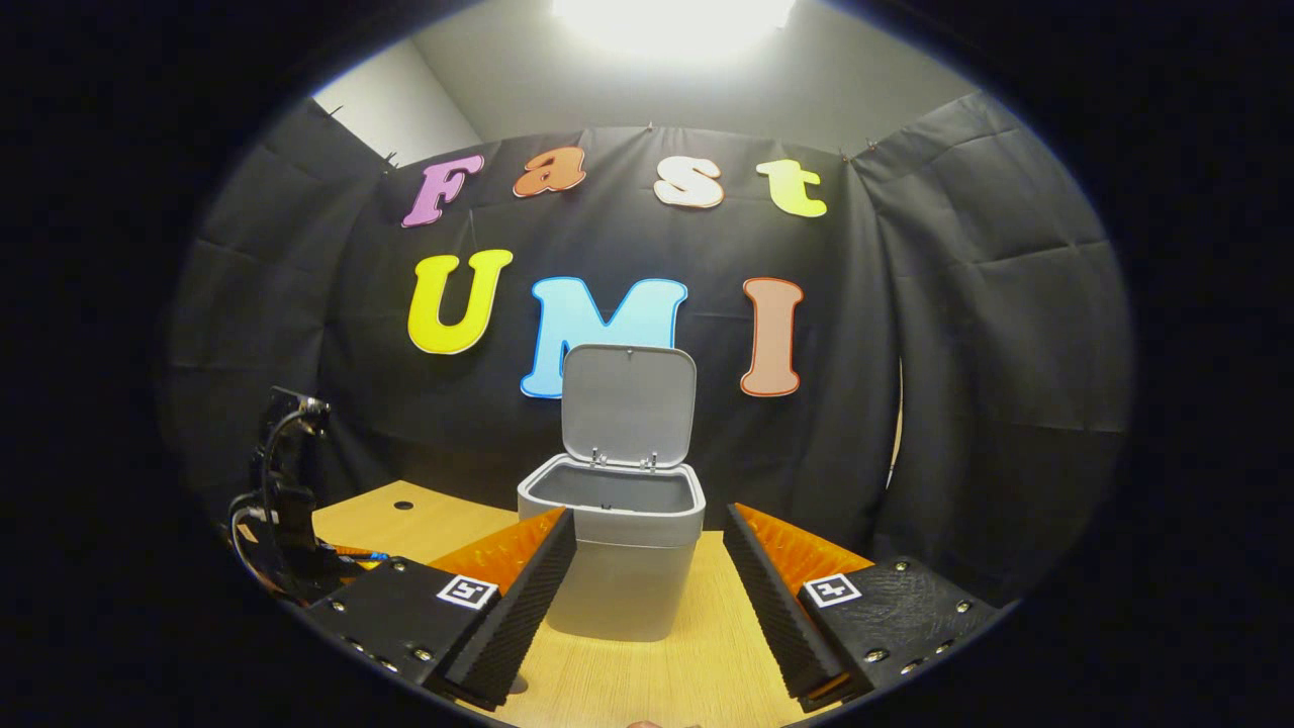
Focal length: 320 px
<question>Please work out how wide the lid is. (Unit: centimetres) Just the number.</question>
<answer>19.1</answer>
<question>What's the distance to the lid from the camera position? (Unit: centimetres) Just the number.</question>
<answer>45.6</answer>
